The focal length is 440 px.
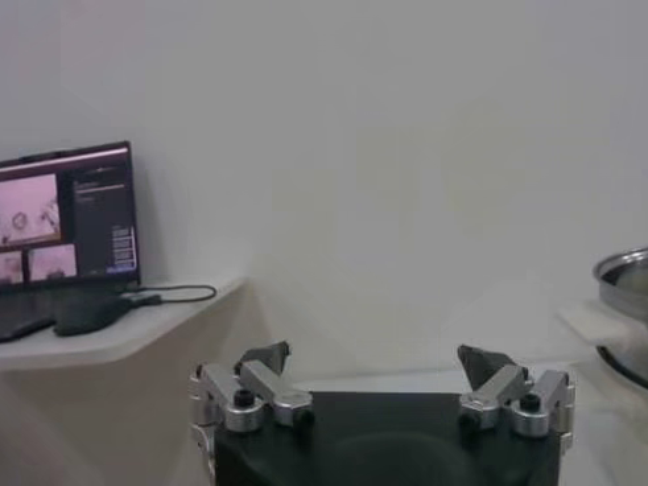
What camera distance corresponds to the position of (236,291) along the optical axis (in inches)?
31.37

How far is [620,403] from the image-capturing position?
329 millimetres

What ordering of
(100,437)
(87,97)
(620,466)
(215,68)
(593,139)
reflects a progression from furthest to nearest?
(100,437) → (87,97) → (215,68) → (593,139) → (620,466)

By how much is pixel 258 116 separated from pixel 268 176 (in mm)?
102

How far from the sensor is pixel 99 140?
2.693 feet

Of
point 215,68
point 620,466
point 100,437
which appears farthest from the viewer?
point 100,437

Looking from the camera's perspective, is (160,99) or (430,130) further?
(160,99)

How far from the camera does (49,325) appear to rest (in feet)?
1.895

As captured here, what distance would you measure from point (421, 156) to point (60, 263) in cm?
65.7

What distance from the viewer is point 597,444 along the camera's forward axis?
475mm

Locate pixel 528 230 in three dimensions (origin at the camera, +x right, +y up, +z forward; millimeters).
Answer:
(335, 21, 685)

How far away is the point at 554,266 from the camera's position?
682 mm

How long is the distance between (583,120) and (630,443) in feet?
1.616

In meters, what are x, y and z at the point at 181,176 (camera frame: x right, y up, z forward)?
(-0.252, 0.119, 0.795)

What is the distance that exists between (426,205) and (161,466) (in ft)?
2.351

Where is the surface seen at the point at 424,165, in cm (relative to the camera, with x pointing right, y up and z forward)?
(16.6, 12.7, 70.7)

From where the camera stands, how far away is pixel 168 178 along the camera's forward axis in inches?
31.50

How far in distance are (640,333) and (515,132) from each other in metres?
0.445

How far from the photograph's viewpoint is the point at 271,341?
794 millimetres

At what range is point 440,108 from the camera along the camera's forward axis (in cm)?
69.3

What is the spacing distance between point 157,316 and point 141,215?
0.314 m

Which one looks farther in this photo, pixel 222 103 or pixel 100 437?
pixel 100 437
